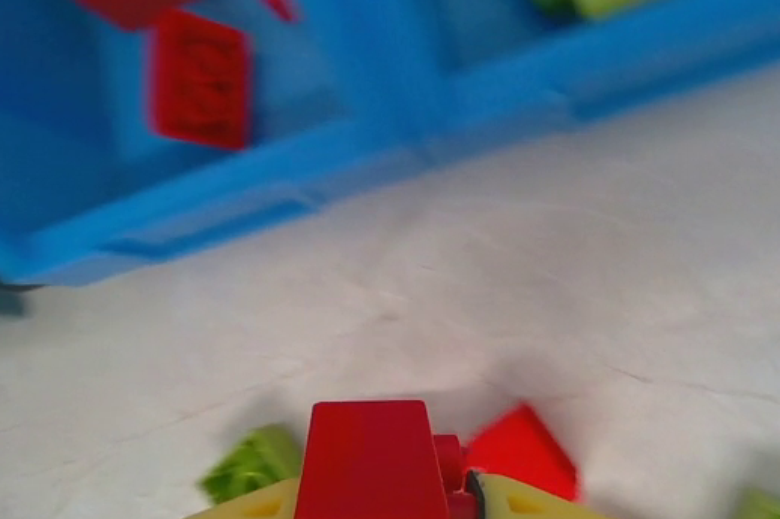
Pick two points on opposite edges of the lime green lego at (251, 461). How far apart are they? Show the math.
Physical span ≈ 3.7 cm
Edges: (200, 480), (297, 445)
Span in the image = √((297 - 200)² + (480 - 445)²) = 103 px
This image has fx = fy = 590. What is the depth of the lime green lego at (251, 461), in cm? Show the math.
Depth = focal length × physical span / span in the image = 590 × 3.7 / 103 = 21.2 cm
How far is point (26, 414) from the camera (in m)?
0.272
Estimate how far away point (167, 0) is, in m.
0.247
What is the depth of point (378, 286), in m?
0.223
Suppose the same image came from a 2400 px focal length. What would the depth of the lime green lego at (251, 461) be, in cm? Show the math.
Depth = focal length × physical span / span in the image = 2400 × 3.7 / 103 = 86.2 cm
